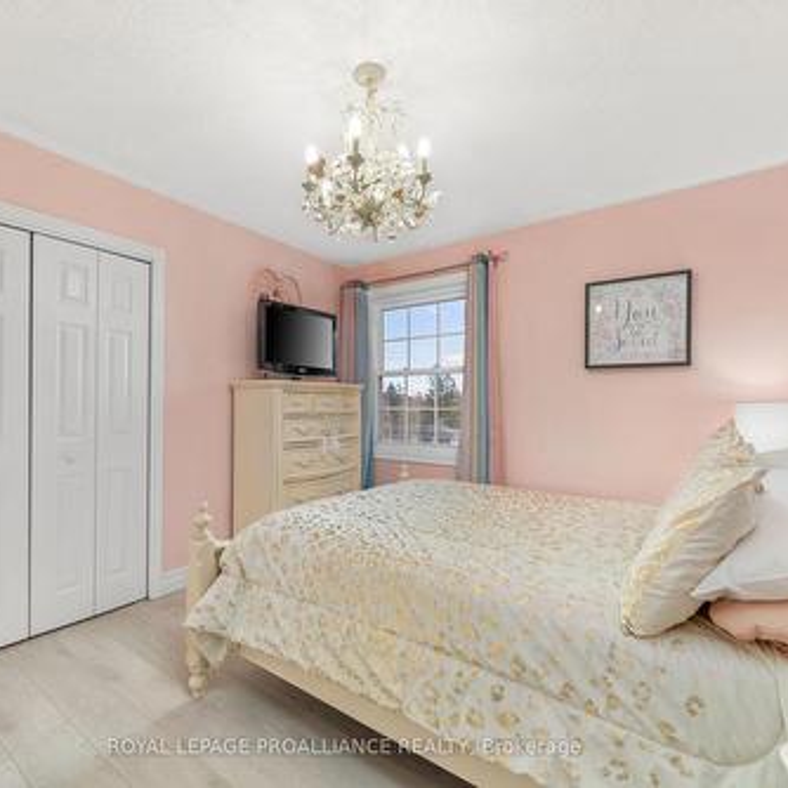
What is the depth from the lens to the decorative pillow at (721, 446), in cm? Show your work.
Opposite edges: (696, 453), (755, 453)
True size across the line of sight ≈ 18.8 cm
Size in the image = 755 − 696 = 59 px
Focal length ≈ 490 px
Distance from the camera = focal length × true size ÷ size in the image = 490 × 18.8 ÷ 59 = 156.1 cm
